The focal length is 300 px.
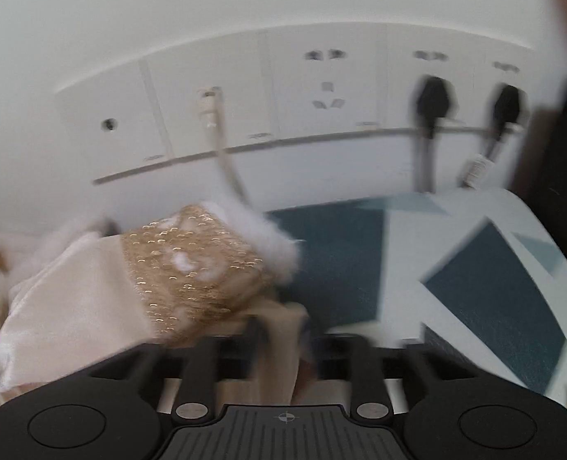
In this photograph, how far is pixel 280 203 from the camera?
0.924ft

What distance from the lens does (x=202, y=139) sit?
0.24 m

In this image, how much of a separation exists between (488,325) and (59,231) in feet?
1.33

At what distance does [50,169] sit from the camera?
232mm

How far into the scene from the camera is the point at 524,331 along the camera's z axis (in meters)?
0.16

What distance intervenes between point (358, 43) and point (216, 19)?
0.10 meters

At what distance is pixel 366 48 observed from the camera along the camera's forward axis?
0.643ft

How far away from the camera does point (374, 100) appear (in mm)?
223

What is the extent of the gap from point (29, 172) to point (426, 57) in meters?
0.37

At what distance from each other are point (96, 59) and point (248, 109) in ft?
0.42

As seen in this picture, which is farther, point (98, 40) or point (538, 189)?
point (538, 189)

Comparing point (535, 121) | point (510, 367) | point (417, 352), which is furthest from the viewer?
point (535, 121)

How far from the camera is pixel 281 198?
11.00 inches

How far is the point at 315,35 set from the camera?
18.9 cm

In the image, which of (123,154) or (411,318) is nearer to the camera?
(411,318)

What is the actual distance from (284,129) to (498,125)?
20.7 centimetres

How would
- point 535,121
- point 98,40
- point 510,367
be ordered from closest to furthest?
point 510,367
point 98,40
point 535,121

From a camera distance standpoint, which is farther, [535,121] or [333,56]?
[535,121]

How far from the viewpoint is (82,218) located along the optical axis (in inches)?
10.69

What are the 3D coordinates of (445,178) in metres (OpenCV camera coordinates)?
(0.159, -0.052, 0.275)

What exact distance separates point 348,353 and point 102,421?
0.224 feet

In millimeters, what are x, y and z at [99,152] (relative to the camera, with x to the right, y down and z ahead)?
(-159, -70, 230)

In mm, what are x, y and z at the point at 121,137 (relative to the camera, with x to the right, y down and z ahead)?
(-134, -78, 225)
